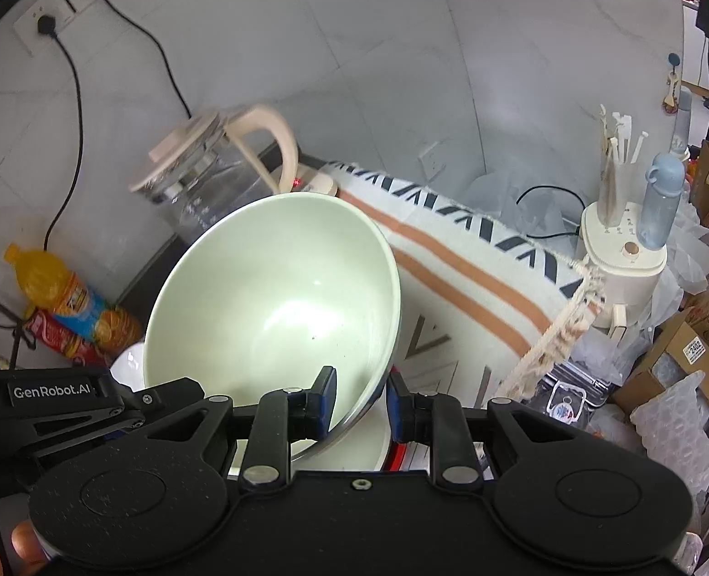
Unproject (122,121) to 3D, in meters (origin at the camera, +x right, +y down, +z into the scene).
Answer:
(-0.349, -0.251, 0.375)

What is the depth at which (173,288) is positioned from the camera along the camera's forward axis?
17.2 cm

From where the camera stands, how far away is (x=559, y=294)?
275 millimetres

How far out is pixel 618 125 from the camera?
1.271 ft

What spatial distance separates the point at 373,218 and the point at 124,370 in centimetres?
42.3

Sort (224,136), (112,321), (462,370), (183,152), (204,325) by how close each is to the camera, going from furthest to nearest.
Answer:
(112,321), (224,136), (183,152), (462,370), (204,325)

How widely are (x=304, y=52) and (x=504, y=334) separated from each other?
0.56 metres

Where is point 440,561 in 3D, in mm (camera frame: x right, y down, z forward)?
(12, 39, 35)

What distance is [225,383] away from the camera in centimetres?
18.0

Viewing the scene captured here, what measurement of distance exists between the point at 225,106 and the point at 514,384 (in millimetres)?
559

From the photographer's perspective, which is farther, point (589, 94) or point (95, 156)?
point (589, 94)

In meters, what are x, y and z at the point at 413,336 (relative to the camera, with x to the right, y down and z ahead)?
(0.054, 0.045, 0.306)

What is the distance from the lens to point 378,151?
0.73 m

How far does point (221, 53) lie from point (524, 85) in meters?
0.69

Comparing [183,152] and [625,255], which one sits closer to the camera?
[183,152]

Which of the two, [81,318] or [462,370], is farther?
[81,318]

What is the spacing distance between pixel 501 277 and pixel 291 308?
0.679 feet

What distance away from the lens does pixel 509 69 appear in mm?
651

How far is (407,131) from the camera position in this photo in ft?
2.46

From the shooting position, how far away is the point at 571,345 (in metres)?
0.27

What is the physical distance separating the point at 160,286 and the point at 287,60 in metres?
0.45

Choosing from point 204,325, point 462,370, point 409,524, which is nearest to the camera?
point 409,524

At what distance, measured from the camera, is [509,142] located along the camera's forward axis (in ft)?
2.81
